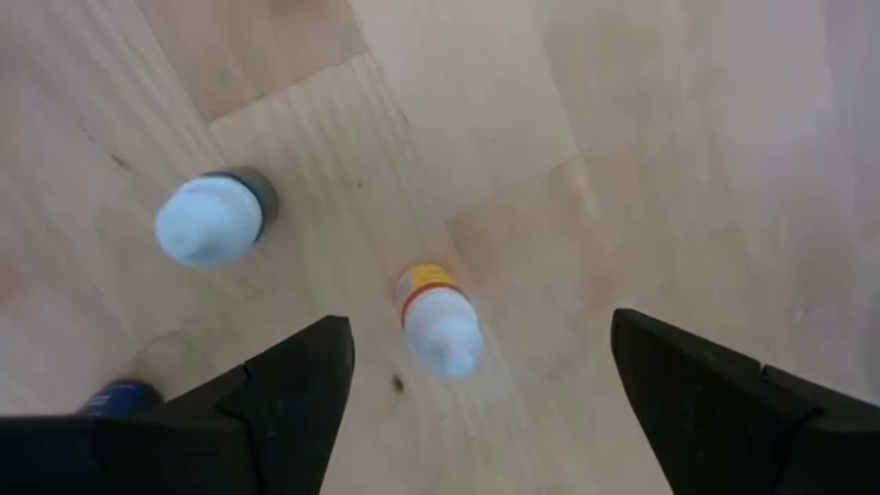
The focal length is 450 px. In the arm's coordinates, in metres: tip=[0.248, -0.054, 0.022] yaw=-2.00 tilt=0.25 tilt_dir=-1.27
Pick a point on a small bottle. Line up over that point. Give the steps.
Small bottle: pixel (215, 215)
Where the gripper would land: (459, 294)
Gap right in the image ≈ -0.056 m
Gap up in the image ≈ 0.029 m
Image right, in the arm's axes = (cos(yaw), sin(yaw)) = (cos(-2.00), sin(-2.00)) = (-0.416, -0.909)
Image up, in the arm's axes = (-sin(yaw), cos(yaw)) = (0.909, -0.416)
Move = gap right × image right + gap up × image up = -0.056 × (-0.416, -0.909) + 0.029 × (0.909, -0.416) = (0.050, 0.039) m
Target = tip + move = (0.248, -0.054) + (0.050, 0.039) = (0.298, -0.015) m
Distance to move = √(0.050² + 0.039²) = 0.063 m
Already lined up (within 0.02 m)? 0.063 ≥ 0.02, so no
